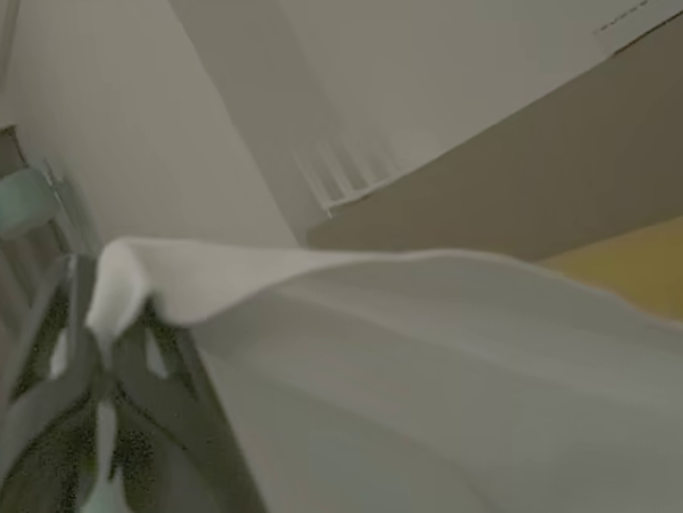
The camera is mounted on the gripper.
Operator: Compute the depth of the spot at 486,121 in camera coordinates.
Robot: Roughly 1.70m
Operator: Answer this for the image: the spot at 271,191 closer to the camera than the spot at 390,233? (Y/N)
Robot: N
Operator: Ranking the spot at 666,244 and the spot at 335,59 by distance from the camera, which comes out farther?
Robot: The spot at 335,59
